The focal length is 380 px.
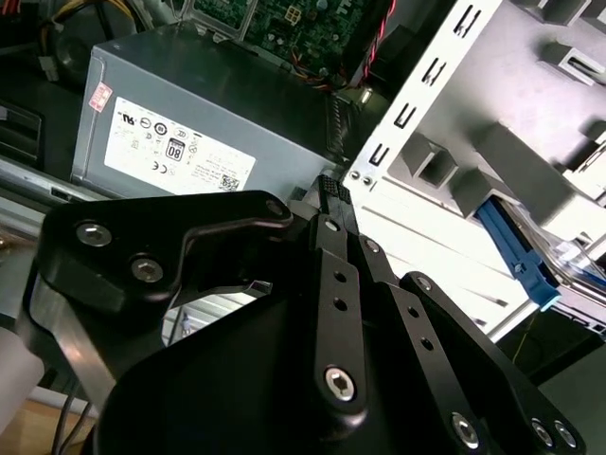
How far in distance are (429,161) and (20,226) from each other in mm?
464

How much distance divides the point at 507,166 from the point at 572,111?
0.316 feet

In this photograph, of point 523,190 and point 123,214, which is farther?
point 523,190

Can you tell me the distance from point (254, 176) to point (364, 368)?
157 mm

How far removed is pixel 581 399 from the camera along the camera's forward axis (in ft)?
5.31

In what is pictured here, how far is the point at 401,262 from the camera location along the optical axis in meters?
0.44

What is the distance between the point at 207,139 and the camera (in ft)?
0.66

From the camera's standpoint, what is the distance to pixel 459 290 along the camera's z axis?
0.46 metres

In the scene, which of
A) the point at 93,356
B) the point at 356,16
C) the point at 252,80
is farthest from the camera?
the point at 356,16

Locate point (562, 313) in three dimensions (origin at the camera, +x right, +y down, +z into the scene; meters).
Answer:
(0.187, 0.063, 0.265)

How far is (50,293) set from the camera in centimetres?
7.3

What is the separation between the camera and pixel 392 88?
7.01 inches

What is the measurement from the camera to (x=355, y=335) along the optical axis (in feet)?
0.26

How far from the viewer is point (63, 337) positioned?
7.3 centimetres

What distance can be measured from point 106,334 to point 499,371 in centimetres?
8.9

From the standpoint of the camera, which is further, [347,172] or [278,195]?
[278,195]

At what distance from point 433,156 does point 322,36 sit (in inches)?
5.78

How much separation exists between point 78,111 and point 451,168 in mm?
321

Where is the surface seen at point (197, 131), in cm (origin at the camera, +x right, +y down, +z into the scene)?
(-5.6, -5.0, 19.9)

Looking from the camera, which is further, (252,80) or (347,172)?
(252,80)

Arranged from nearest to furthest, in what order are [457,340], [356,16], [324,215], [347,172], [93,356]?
1. [93,356]
2. [457,340]
3. [324,215]
4. [347,172]
5. [356,16]

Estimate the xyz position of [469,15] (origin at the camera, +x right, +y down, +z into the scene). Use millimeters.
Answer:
(68, -85, 150)

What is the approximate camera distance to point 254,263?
11.1 centimetres
